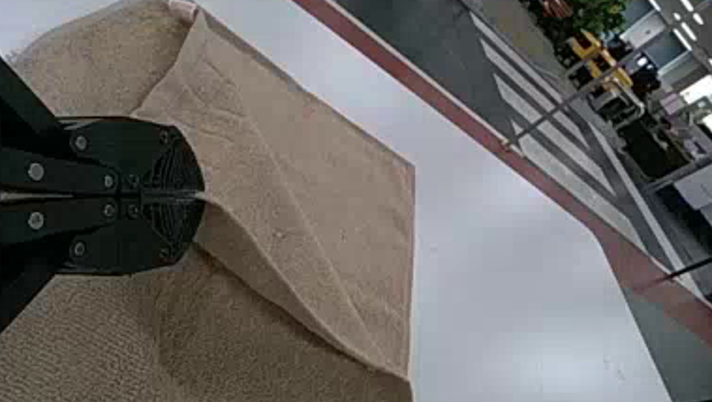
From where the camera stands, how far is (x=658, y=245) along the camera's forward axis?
17.000ft

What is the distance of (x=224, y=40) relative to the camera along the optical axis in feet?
1.219

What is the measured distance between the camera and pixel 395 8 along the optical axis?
3.759m

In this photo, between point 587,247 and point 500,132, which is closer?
point 587,247

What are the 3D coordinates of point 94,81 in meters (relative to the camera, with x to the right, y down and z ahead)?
(-0.175, -0.080, 0.262)

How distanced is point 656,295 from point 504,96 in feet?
8.054

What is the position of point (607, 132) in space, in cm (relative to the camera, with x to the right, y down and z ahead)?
(452.7, -123.9, 744.8)

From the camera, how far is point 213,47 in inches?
13.98

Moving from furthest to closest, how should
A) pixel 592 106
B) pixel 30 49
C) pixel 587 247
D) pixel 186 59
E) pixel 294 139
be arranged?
pixel 592 106 → pixel 587 247 → pixel 294 139 → pixel 186 59 → pixel 30 49

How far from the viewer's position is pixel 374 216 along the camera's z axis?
388mm

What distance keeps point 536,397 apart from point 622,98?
848.5cm

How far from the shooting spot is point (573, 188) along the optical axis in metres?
4.220

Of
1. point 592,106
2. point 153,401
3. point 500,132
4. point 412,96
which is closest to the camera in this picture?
point 153,401

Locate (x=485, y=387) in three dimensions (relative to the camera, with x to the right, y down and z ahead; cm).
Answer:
(11.3, 16.5, 36.3)

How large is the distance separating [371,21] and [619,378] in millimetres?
3073

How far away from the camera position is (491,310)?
43.6cm

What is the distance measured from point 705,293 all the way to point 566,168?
2.514 meters

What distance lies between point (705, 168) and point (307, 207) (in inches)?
324.39

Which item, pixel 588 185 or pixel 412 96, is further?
pixel 588 185

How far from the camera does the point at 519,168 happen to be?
345.7cm

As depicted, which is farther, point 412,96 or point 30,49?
point 412,96

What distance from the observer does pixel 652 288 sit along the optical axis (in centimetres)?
402.8

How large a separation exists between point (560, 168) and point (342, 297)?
181.29 inches
